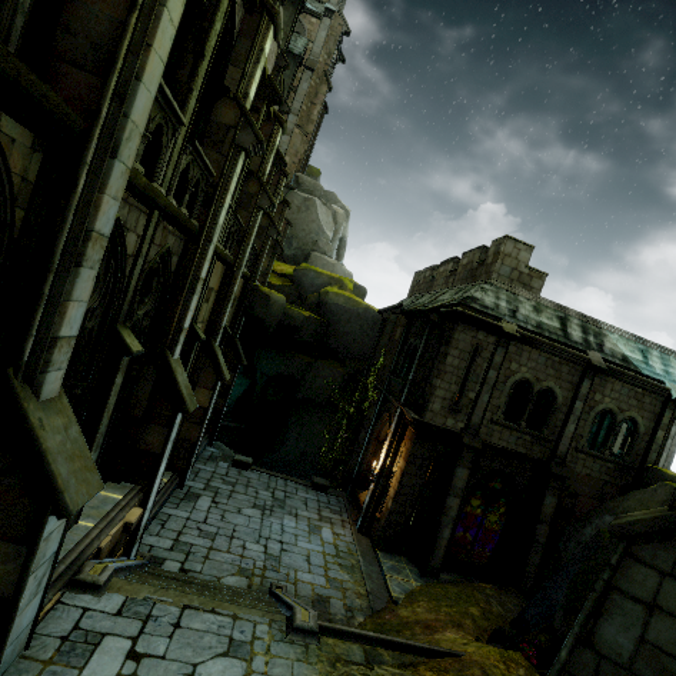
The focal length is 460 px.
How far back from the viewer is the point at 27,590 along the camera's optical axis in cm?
580

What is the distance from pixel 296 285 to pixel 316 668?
2563cm

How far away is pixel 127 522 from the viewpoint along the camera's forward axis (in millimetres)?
10259

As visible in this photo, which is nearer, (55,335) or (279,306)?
(55,335)

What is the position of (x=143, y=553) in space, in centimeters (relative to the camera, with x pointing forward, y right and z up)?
(1264, -524, -593)

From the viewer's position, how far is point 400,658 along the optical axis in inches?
328

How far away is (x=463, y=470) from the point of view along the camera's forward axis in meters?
16.2

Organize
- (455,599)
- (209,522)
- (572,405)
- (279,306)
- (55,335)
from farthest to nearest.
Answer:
1. (279,306)
2. (572,405)
3. (209,522)
4. (455,599)
5. (55,335)

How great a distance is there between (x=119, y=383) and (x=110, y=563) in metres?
3.70

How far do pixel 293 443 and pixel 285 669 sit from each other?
20115 millimetres

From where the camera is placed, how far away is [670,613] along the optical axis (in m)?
3.94

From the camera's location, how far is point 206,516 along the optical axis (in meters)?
16.1

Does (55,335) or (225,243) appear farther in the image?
(225,243)

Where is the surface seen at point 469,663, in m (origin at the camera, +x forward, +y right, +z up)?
(8.30, 2.57, -6.34)

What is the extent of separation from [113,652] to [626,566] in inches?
277

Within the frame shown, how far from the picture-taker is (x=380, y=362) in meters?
26.4

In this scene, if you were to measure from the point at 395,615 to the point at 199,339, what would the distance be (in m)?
10.1

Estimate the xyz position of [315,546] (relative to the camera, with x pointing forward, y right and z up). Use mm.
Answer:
(16215, -768, -7585)

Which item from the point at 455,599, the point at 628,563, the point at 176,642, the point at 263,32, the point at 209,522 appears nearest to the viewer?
the point at 628,563

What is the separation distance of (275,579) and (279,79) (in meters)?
28.1

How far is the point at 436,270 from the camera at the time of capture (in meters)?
27.7

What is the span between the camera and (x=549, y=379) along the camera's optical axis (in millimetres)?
16751
